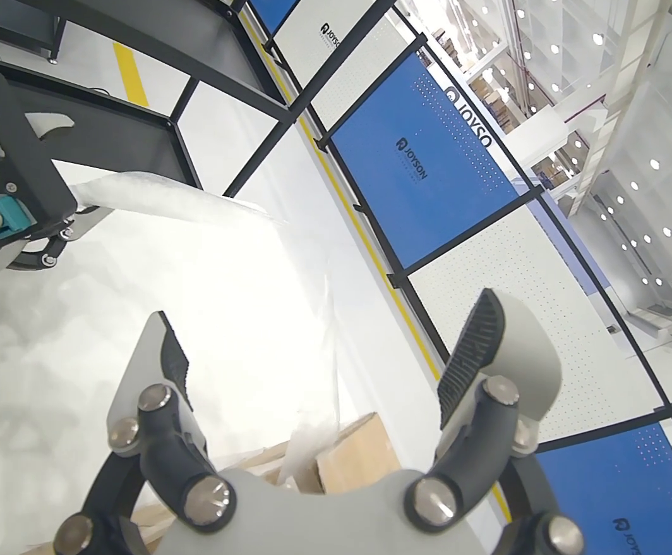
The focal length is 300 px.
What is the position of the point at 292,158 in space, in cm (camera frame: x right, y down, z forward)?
(-34.2, -82.1, 219.5)

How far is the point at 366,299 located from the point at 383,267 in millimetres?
502

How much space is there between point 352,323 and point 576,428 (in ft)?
4.886

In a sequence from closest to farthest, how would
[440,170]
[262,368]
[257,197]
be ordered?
[262,368] < [257,197] < [440,170]

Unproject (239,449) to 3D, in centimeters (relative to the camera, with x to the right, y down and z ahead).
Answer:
(-11.0, 19.2, 33.5)

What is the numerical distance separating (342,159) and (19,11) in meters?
2.063

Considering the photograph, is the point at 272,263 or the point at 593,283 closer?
the point at 272,263

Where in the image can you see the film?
[179, 204]

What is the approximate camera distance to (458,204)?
85.28 inches

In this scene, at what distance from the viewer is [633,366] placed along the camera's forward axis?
5.398 ft

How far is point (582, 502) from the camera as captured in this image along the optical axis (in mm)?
1743

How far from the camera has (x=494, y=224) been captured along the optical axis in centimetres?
204.6

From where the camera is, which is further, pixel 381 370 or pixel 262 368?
pixel 381 370

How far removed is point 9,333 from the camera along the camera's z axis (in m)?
0.243

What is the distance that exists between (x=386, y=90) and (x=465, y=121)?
0.717 m

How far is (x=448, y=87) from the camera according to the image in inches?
86.22

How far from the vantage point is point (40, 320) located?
0.264 m

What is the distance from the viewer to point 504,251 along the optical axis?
6.607 feet
